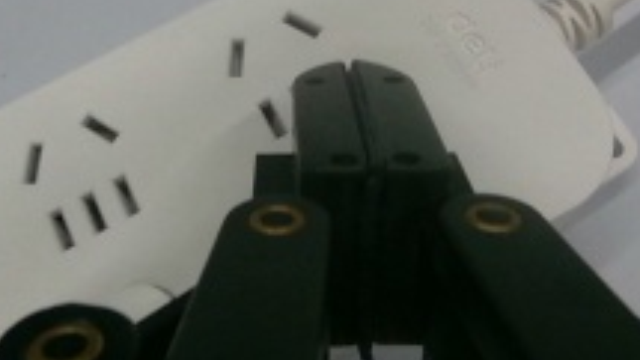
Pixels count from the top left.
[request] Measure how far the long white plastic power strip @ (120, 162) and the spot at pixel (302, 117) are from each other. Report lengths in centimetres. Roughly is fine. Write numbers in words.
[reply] Four centimetres.
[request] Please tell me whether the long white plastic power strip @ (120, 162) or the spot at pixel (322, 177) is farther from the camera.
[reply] The long white plastic power strip @ (120, 162).
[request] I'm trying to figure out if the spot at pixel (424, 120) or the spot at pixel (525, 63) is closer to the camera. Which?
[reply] The spot at pixel (424, 120).
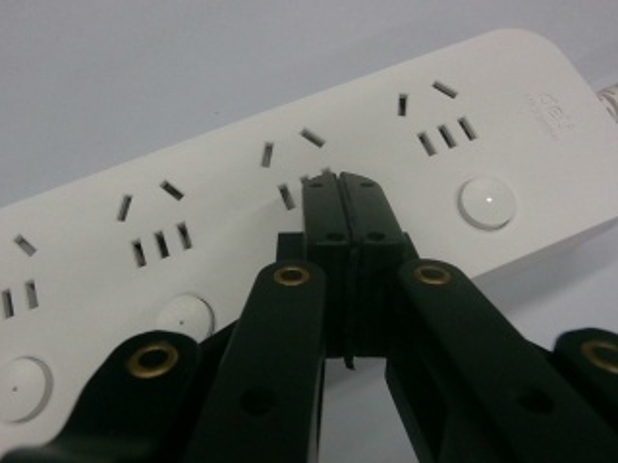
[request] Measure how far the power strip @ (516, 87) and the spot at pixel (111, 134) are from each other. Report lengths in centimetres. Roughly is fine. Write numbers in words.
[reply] Fourteen centimetres.
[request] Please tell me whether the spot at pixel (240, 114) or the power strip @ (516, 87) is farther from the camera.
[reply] The spot at pixel (240, 114).
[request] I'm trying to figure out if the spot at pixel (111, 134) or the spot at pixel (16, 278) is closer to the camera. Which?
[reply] The spot at pixel (16, 278).
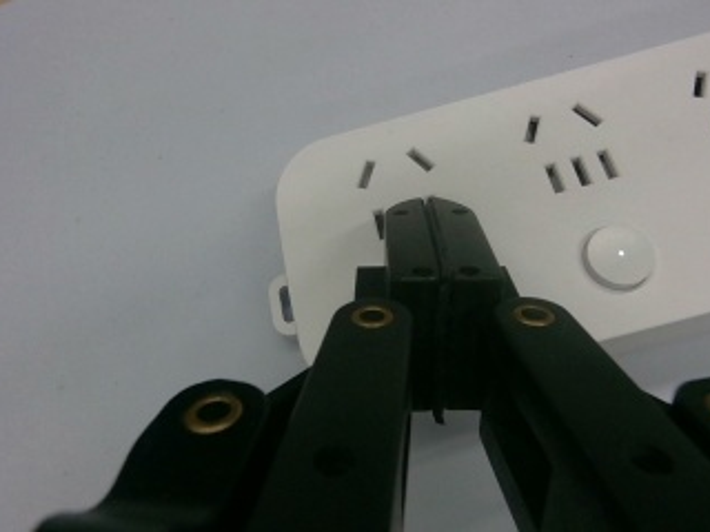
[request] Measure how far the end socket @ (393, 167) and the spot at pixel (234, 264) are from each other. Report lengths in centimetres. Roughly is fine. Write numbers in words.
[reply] Six centimetres.
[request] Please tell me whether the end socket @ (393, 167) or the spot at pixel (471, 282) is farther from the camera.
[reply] The end socket @ (393, 167).
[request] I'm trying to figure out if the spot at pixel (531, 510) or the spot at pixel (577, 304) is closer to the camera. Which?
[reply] The spot at pixel (531, 510).
